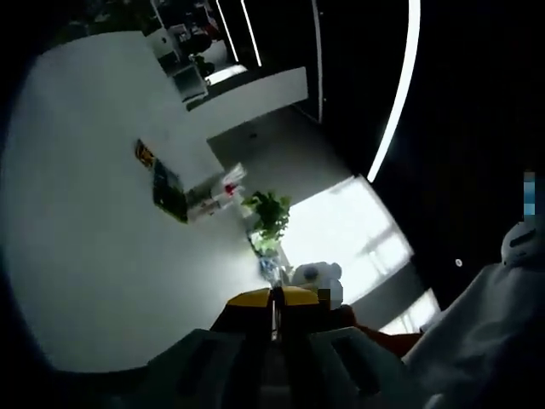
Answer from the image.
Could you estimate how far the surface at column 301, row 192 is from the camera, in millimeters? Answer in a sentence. The estimated depth of the surface at column 301, row 192 from the camera is 2991 millimeters.
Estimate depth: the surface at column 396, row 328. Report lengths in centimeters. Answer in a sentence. The camera is separated from the surface at column 396, row 328 by 179.2 centimeters.
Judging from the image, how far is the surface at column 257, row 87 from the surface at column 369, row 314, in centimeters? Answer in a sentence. The 3D distance between the surface at column 257, row 87 and the surface at column 369, row 314 comes to 389.9 centimeters.
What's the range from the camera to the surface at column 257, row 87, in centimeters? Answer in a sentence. The surface at column 257, row 87 is at a depth of 248.9 centimeters.
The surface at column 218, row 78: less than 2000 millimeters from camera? no
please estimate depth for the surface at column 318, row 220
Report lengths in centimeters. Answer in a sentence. In camera coordinates, the surface at column 318, row 220 has a depth of 276.2 centimeters.
